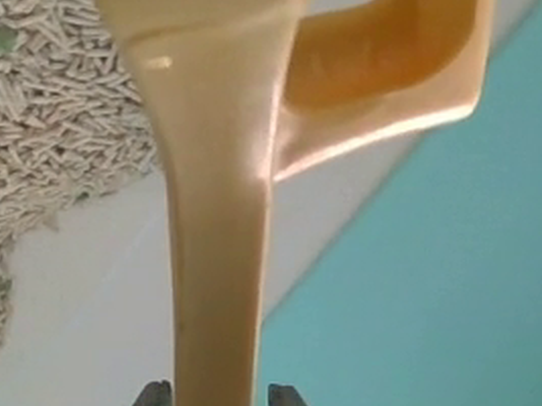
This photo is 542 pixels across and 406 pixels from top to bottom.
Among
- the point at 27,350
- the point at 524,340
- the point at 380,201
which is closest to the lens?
the point at 524,340

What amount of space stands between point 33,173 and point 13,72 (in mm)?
38

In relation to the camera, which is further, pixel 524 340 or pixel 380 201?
pixel 380 201

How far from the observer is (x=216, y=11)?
70 mm

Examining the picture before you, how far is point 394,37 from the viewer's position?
9.2 centimetres

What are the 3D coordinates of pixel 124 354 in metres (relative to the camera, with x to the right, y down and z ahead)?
(-0.045, 0.047, 0.240)

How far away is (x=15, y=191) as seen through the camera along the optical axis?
213mm

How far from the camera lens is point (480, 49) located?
0.09 metres

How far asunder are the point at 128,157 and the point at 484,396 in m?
0.11

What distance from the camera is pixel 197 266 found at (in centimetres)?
8.2

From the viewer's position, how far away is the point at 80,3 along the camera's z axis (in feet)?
0.58

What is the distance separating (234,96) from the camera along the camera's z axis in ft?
0.25

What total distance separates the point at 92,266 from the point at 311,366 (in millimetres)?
75

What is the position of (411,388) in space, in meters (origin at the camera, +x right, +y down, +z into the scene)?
(0.033, 0.044, 0.184)

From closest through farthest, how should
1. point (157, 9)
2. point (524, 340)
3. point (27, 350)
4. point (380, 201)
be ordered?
point (157, 9) → point (524, 340) → point (380, 201) → point (27, 350)

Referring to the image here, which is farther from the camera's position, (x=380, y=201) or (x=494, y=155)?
(x=380, y=201)

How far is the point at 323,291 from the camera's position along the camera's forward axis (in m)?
0.21

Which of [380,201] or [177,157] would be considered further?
[380,201]

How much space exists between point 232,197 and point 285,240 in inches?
5.11

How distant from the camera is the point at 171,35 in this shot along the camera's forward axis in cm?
7.1

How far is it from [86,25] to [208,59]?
117 millimetres

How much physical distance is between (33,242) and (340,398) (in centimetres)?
10.4

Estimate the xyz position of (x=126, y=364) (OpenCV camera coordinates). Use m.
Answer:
(-0.045, 0.050, 0.240)
